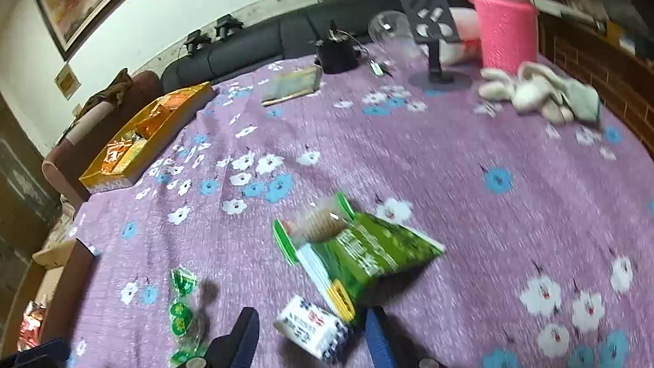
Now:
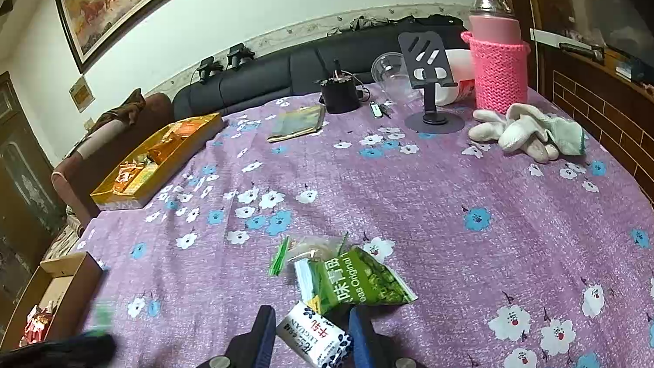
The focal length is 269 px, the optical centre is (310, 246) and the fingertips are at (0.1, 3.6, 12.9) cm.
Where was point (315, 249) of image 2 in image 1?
[323, 217]
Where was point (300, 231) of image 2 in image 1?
[303, 195]
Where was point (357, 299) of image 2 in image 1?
[388, 268]
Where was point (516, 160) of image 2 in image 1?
[531, 122]
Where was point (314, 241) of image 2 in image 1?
[320, 207]
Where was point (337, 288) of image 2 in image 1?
[362, 263]
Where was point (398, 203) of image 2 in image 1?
[412, 161]
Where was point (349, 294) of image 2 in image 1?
[378, 264]
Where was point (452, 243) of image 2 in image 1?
[474, 206]
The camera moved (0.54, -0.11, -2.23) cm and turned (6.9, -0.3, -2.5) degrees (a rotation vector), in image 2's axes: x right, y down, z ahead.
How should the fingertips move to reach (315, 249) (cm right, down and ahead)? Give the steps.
In image 1: (323, 217)
Lens distortion: small
With the camera's turn undone = (323, 217) rotated by (-6.9, 0.3, 2.5) degrees = (325, 250)
Shift in x = 325 - 315 = 10 px
Pixels from centre = 325 - 310 = 15 px
Depth = (focal length × move right - pixels from centre × move ahead) / shift = (269 × 0.54 - 15 × (-2.23)) / 10 = (145.26 - (-33.45)) / 10 = 178.71 / 10 = 17.9 cm
Right of the camera = (x - centre x) × depth / focal length = (315 - 310) × 17.9 / 269 = 0.3 cm
Down from the camera = (y - centre y) × depth / focal length = (249 - 246) × 17.9 / 269 = 0.2 cm
From the fingertips = (right, down, depth) - fingertips = (0.3, 0.2, 17.9) - (0.1, 3.6, 12.9) = (0.2, -3.4, 5.0) cm
Would closing now pinch that exact spot? no
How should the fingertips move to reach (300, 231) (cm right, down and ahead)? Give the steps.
In image 1: (303, 195)
Lens distortion: small
With the camera's turn undone = (303, 195) rotated by (-6.9, 0.3, 2.5) degrees = (306, 228)
Shift in x = 306 - 300 = 6 px, too small to triangulate
Depth by eye ≈ 21.6 cm
Right of the camera = (x - centre x) × depth / focal length = (300 - 310) × 21.6 / 269 = -0.8 cm
Down from the camera = (y - centre y) × depth / focal length = (231 - 246) × 21.6 / 269 = -1.2 cm
From the fingertips = (right, down, depth) - fingertips = (-0.8, -1.2, 21.6) - (0.1, 3.6, 12.9) = (-0.9, -4.8, 8.7) cm
Would closing now pinch that exact spot? no
